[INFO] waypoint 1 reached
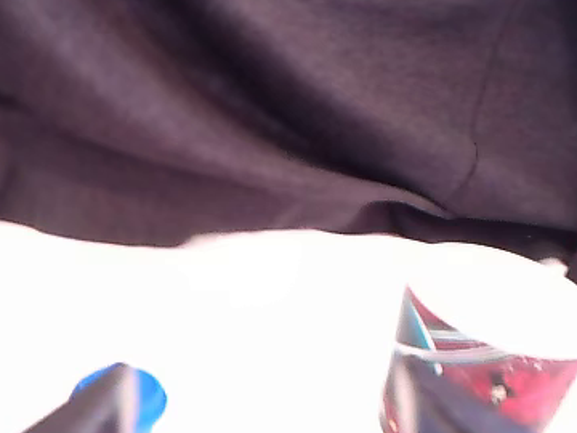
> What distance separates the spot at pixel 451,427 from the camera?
10.5 cm
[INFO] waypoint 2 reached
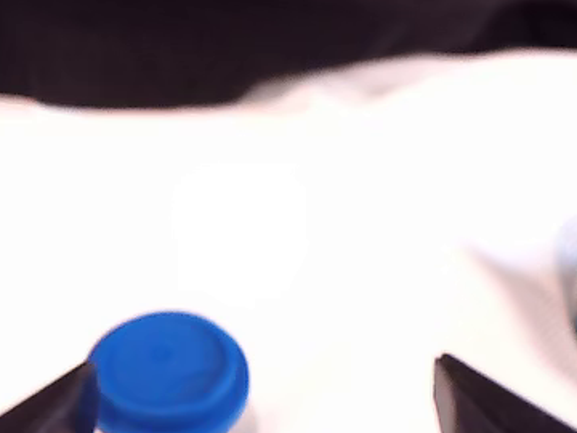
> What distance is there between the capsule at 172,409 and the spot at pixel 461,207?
16.7 cm
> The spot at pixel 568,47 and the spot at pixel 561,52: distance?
0.5 cm
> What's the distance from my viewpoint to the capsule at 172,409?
13.0 cm
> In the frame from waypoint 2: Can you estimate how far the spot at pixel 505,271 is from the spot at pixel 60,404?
17.1 cm
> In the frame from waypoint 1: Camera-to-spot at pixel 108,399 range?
11.4 cm
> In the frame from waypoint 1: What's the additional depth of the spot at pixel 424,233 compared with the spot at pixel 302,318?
9.9 cm
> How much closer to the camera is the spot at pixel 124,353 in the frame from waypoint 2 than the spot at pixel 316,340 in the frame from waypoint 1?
26.7 cm
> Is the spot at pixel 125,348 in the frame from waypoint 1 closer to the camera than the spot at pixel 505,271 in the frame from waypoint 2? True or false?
false
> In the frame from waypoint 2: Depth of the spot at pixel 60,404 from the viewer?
11.0 cm
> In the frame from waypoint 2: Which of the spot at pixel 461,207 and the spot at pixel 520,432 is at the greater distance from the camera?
the spot at pixel 461,207
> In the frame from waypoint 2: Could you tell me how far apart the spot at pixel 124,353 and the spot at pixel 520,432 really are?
7.3 cm
